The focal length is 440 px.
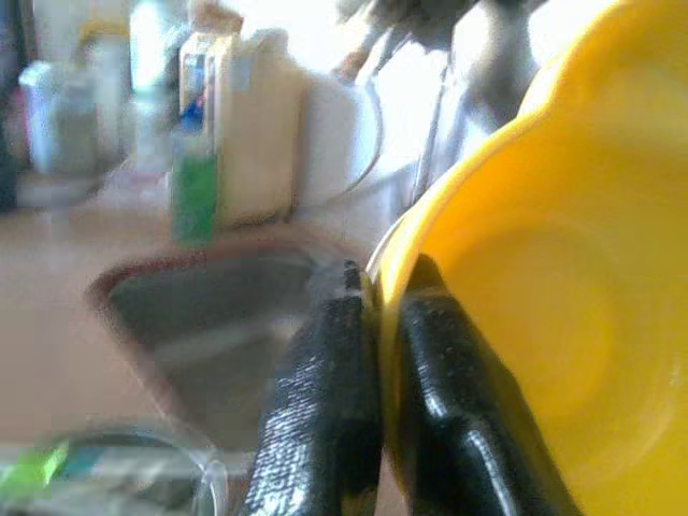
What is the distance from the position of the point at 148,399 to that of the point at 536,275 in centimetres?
32.2

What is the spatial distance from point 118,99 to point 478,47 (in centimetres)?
77.8

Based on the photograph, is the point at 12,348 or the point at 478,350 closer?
the point at 478,350

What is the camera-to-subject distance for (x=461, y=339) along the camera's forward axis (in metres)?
0.07

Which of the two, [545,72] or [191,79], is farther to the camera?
[191,79]

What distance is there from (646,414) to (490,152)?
11.0 cm

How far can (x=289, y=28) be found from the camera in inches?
30.14

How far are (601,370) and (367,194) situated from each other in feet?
1.87

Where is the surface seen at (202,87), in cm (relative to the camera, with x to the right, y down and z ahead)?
(-21.5, -25.0, 65.6)

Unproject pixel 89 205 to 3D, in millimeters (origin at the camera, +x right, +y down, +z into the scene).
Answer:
(-432, -79, 732)

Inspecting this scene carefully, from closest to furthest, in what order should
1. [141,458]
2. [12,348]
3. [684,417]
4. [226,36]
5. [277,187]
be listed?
[684,417], [141,458], [12,348], [226,36], [277,187]

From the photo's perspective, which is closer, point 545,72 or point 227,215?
point 545,72

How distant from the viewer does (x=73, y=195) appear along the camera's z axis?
76.7cm

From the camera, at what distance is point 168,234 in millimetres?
650

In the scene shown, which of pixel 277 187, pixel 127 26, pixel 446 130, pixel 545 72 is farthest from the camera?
pixel 127 26

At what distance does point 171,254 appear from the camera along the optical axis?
0.59m

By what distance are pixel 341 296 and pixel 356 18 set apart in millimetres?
392

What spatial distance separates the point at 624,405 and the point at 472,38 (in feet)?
1.41

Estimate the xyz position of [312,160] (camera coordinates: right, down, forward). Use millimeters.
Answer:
(-57, -164, 776)

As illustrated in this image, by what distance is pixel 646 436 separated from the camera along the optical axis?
0.13 meters

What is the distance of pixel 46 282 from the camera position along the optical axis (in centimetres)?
48.5

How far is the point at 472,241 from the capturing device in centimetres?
11.9

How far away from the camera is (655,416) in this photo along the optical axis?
5.25 inches
